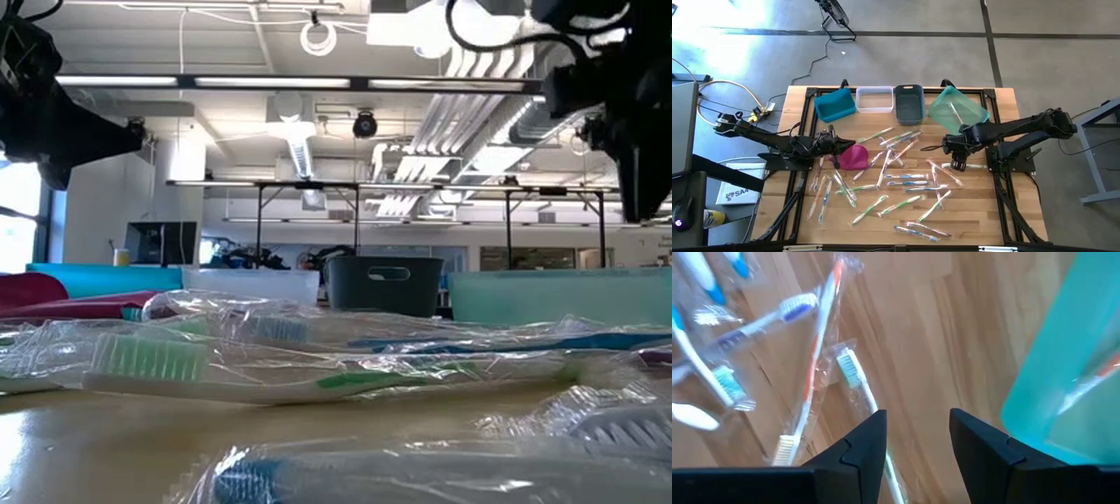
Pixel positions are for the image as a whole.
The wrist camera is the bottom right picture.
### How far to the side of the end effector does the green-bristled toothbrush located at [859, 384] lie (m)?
Left by 0.048m

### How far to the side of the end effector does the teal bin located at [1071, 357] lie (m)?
Right by 0.127m

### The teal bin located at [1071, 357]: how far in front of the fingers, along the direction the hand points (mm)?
82mm

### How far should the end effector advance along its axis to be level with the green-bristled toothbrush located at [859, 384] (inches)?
3.6in

